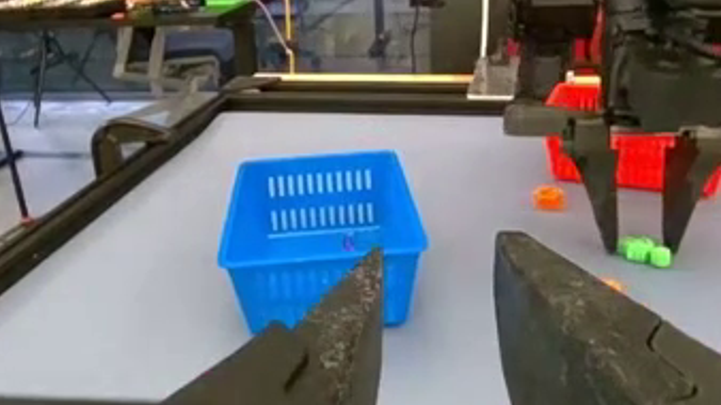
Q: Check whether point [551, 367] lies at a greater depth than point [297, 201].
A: No.
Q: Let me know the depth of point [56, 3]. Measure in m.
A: 2.011 m.
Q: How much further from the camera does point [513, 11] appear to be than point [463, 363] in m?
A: 0.343 m.
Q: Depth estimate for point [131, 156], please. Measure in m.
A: 0.627 m.
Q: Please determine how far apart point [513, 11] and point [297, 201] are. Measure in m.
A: 0.352 m.
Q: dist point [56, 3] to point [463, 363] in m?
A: 2.023 m.
